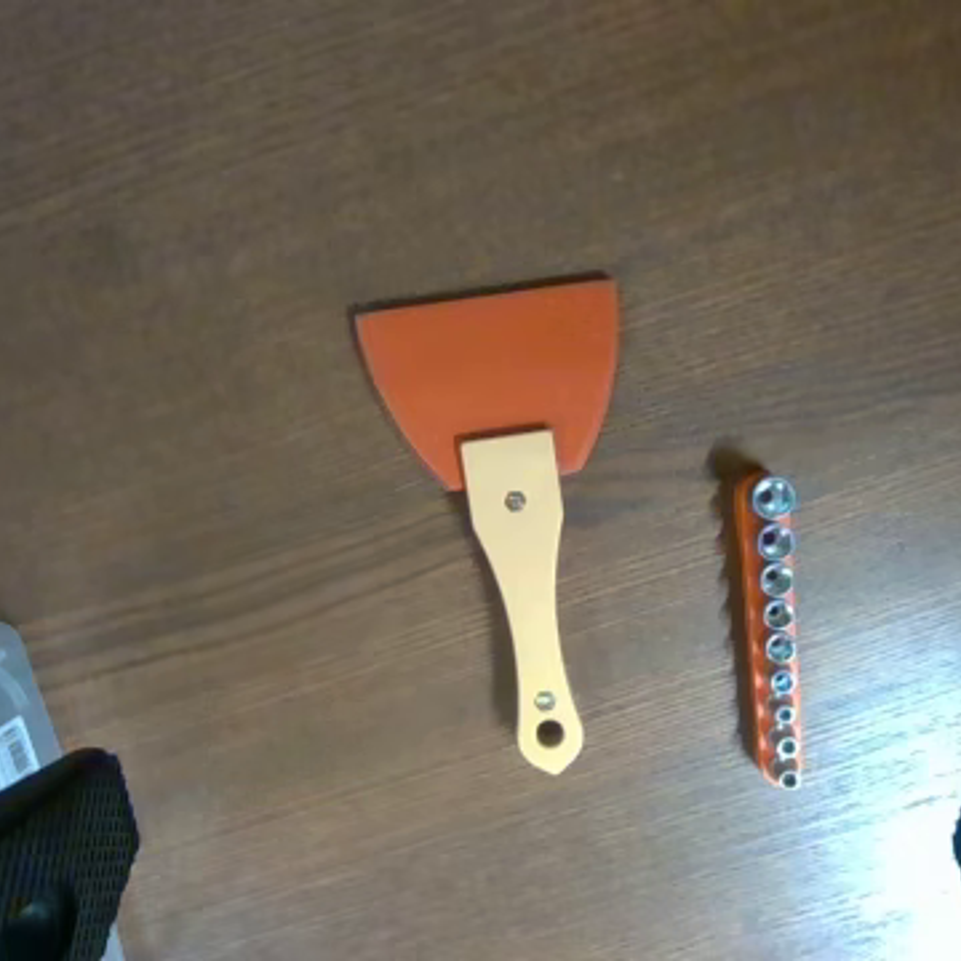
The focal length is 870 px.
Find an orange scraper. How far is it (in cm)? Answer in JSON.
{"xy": [495, 361], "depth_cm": 32.4}
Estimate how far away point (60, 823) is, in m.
0.08
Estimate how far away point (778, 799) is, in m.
0.35
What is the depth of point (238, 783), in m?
0.34
